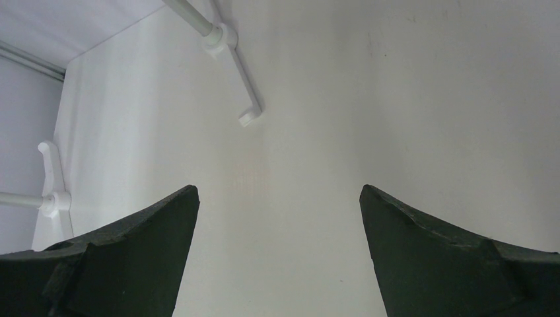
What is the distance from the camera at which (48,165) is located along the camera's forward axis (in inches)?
26.16

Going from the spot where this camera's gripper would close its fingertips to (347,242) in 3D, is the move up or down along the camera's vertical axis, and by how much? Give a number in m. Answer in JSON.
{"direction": "down", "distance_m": 0.079}

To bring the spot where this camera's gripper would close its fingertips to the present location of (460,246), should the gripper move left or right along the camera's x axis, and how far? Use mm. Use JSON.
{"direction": "right", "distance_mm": 47}

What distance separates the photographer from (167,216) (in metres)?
0.11

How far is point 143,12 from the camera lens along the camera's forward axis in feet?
2.12

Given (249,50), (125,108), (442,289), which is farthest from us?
(125,108)

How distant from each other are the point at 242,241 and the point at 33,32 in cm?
75.4

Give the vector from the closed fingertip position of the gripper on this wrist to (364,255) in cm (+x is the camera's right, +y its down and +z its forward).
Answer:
(9.2, 9.0, 16.5)

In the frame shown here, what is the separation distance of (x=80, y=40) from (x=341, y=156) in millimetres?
755

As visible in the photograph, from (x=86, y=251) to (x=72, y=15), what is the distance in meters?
0.80

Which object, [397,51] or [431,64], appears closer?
[431,64]

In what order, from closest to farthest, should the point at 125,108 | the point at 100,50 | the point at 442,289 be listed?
1. the point at 442,289
2. the point at 125,108
3. the point at 100,50

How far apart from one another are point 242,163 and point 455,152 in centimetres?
27.2

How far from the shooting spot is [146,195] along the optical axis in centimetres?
50.6

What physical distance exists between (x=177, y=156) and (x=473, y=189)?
16.90 inches

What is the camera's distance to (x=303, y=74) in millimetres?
409

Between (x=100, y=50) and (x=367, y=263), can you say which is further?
(x=100, y=50)

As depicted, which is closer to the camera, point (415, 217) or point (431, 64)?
point (415, 217)

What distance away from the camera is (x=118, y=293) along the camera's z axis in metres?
0.07

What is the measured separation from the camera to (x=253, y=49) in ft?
1.53

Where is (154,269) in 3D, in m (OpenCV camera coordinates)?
(-0.043, 0.038, 0.096)

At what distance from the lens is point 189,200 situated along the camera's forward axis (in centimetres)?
13.3

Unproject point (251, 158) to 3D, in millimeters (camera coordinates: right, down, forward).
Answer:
(-45, -1, 416)

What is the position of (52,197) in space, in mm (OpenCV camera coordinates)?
(-494, 83, 605)

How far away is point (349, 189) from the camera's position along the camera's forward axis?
33.9 cm

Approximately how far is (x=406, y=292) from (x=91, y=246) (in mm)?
96

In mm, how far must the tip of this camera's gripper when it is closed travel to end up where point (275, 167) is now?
245
